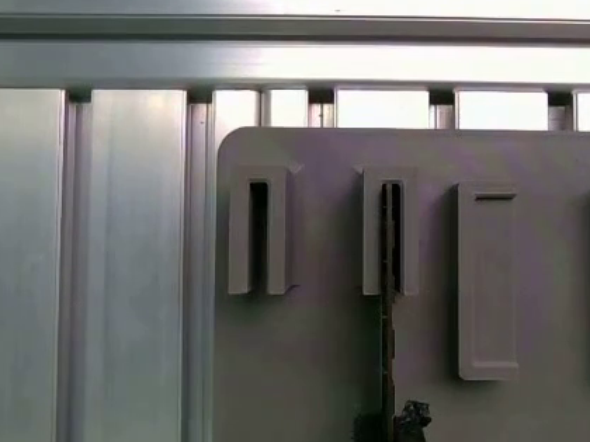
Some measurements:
the surface at x=505, y=32 ↔ the grey fixture tray @ x=295, y=421 distance: 14.2 centimeters
the surface at x=156, y=221 camera range: 18.4 centimeters
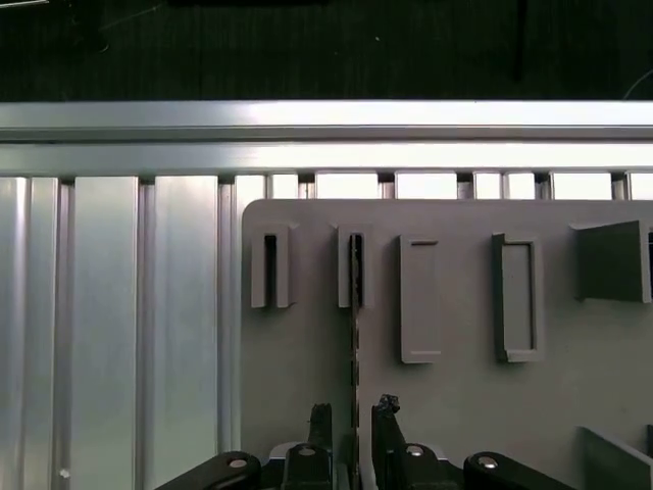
the grey fixture tray @ x=459, y=409 ↔ the surface at x=167, y=115 distance: 20.0 centimeters
the grey fixture tray @ x=459, y=409 camera range: 18.9 centimeters
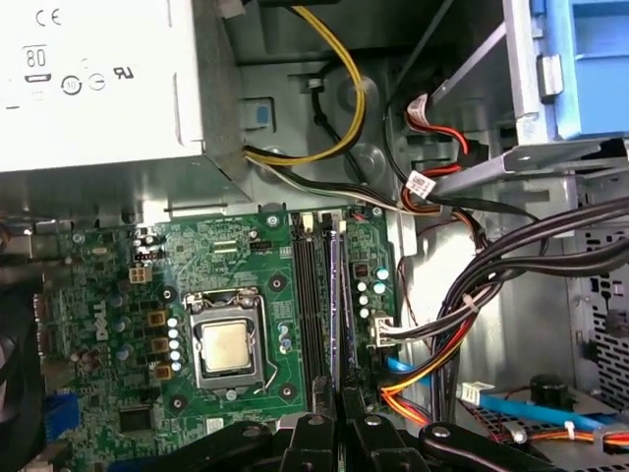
the surface at x=136, y=426 ↔ the motherboard @ x=237, y=247 distance: 14.0 centimeters
the surface at x=169, y=415 camera range: 26.5 centimeters
